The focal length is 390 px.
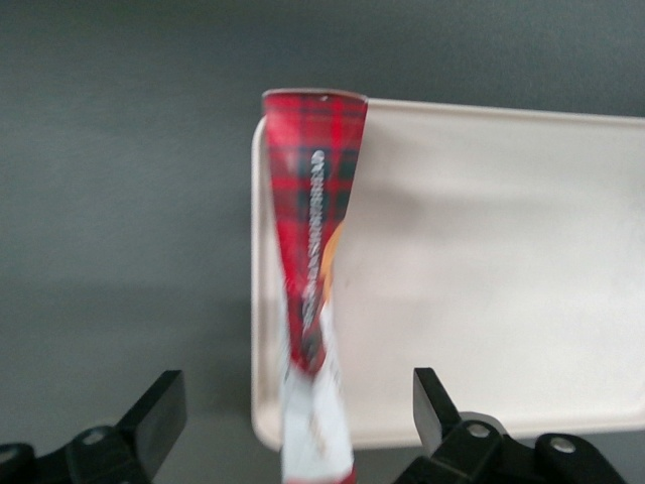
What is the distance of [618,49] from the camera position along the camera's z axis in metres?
0.275

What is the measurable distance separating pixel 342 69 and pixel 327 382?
194 mm

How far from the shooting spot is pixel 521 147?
0.282 metres

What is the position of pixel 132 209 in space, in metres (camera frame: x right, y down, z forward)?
(-0.129, -0.025, 0.260)

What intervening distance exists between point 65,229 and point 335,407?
0.689ft

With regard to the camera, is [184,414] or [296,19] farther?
[296,19]

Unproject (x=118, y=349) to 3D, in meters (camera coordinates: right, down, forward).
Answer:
(-0.151, 0.074, 0.283)

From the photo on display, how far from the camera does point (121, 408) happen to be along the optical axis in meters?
0.295

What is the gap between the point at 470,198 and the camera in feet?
0.941

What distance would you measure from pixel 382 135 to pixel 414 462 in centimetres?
22.1

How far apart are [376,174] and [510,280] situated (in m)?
0.138

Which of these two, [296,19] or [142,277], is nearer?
[296,19]

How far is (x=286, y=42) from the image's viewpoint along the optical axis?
0.247 metres

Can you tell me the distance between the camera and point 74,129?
244 millimetres

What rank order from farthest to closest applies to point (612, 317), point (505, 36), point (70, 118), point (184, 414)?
point (612, 317) → point (505, 36) → point (70, 118) → point (184, 414)

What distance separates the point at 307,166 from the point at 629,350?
1.154 ft

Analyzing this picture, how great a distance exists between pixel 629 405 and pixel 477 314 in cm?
18.4

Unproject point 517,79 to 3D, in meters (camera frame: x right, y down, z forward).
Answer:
(0.134, -0.117, 0.271)

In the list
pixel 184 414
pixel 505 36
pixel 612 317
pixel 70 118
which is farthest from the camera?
pixel 612 317

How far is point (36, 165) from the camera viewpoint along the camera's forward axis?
246 millimetres

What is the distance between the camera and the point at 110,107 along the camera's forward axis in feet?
0.799

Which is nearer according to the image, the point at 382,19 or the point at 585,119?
the point at 382,19

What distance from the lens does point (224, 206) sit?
267 millimetres
